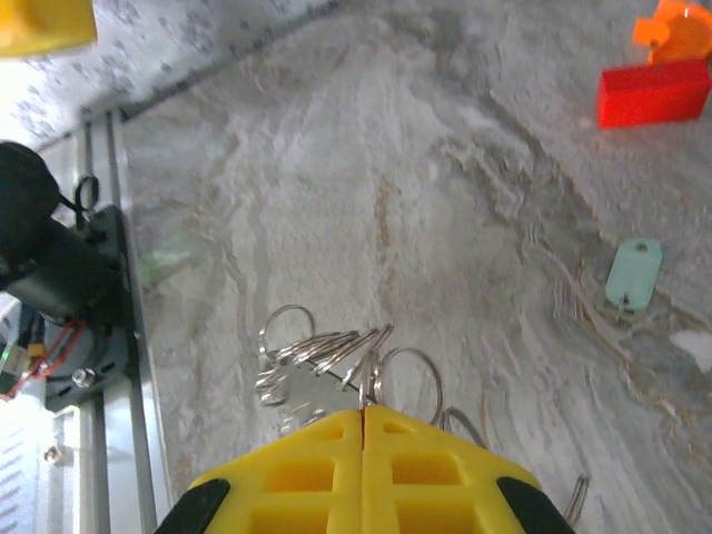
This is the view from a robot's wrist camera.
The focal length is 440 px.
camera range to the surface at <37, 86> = 0.512 m.
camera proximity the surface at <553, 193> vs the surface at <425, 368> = The surface at <425, 368>.
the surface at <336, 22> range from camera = 0.517 m.
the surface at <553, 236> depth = 0.275 m.
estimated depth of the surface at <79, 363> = 0.319 m.
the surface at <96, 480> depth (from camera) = 0.274 m.
